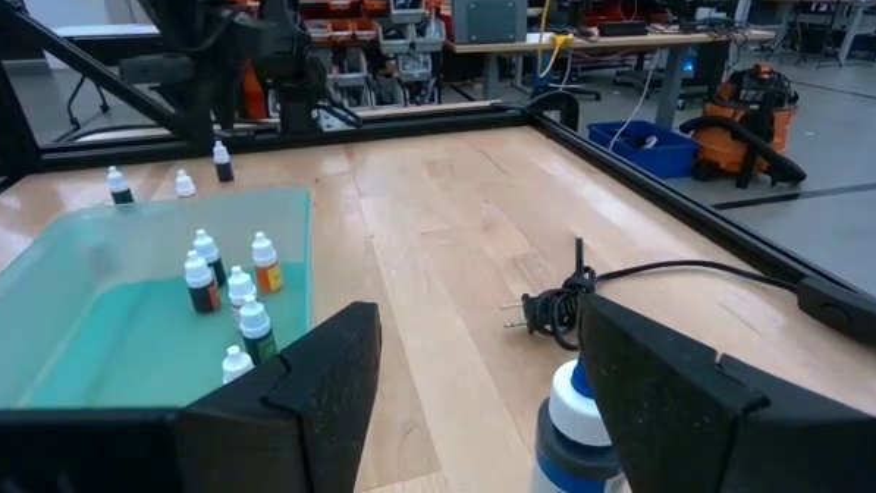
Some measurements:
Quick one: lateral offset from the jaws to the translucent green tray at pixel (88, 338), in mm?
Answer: 265 millimetres left
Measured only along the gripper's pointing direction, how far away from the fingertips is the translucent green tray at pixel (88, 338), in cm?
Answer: 19.9 centimetres
